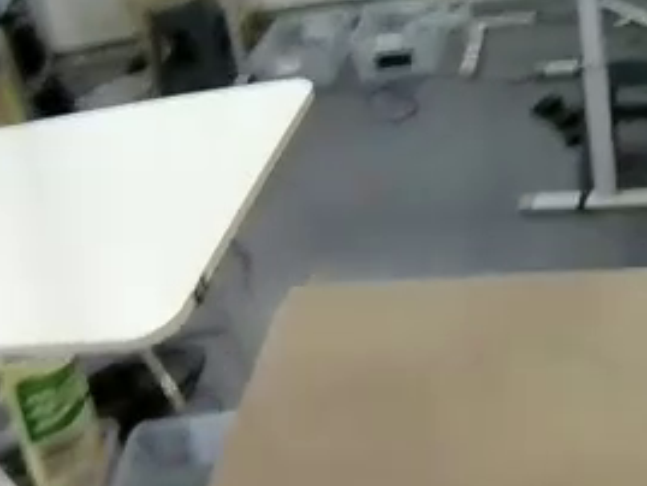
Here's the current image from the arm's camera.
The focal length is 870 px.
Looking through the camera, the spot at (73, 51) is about 4.83 m away.
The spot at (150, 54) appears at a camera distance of 4.11 m.
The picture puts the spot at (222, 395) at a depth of 2.19 m.
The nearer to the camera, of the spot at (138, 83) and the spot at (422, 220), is the spot at (422, 220).
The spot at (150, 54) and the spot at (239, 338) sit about 2.17 m from each other.
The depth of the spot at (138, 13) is 4.13 m.
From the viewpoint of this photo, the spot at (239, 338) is 2.38 m away.
